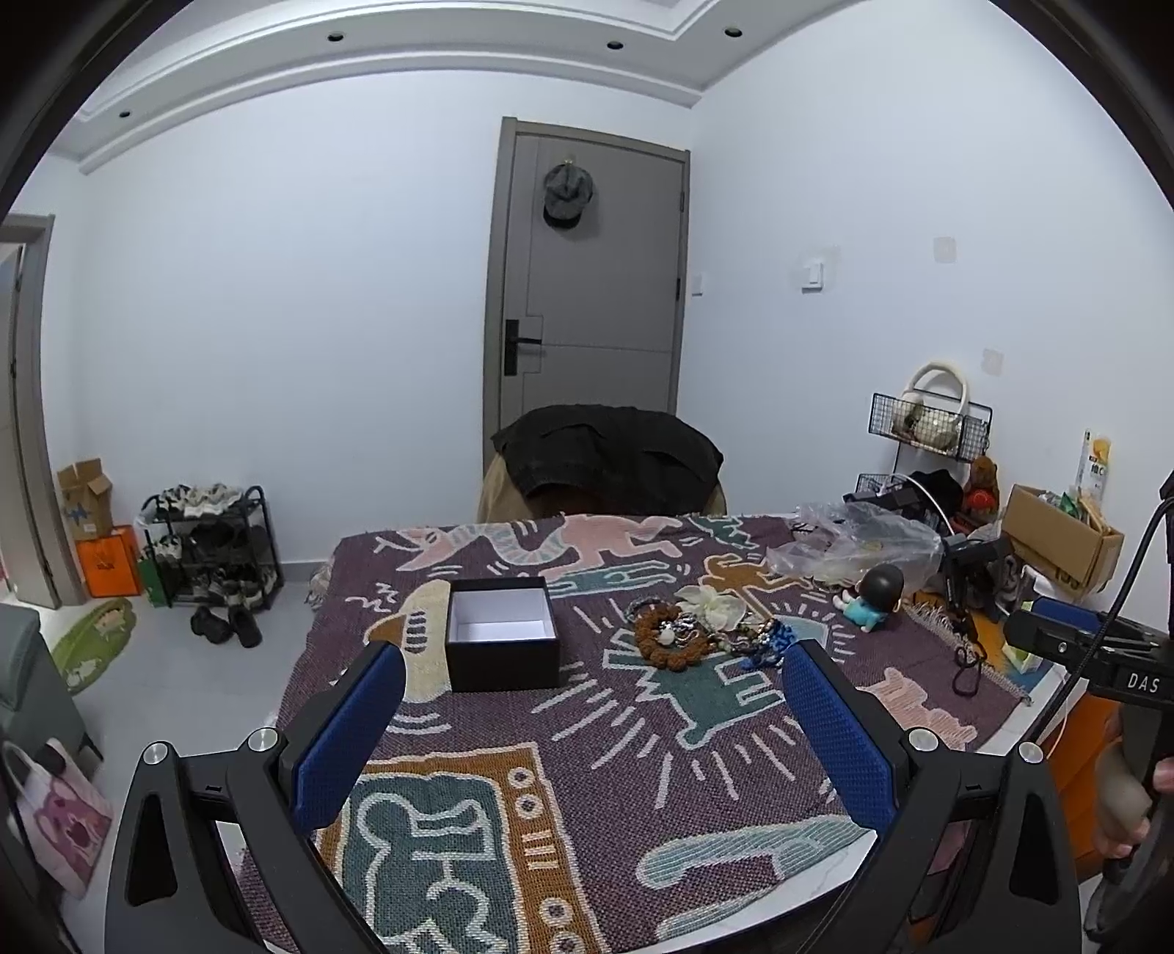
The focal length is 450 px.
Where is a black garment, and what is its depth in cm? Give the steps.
Pixel: (642, 461)
Opposite edges: (492, 440), (717, 474)
Apparent span = √((717 − 492)² + (474 − 440)²) = 228 px
Physical span ≈ 48.6 cm
Depth = focal length × physical span / apparent span = 450 × 48.6 / 228 = 95.9 cm
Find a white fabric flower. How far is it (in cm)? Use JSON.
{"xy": [719, 610], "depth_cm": 51.1}
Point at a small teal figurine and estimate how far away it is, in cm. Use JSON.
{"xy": [882, 584], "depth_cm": 47.0}
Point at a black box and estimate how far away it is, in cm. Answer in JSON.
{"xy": [503, 607], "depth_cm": 48.7}
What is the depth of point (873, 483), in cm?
89.9
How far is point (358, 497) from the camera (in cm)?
177.2
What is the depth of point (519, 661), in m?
0.39
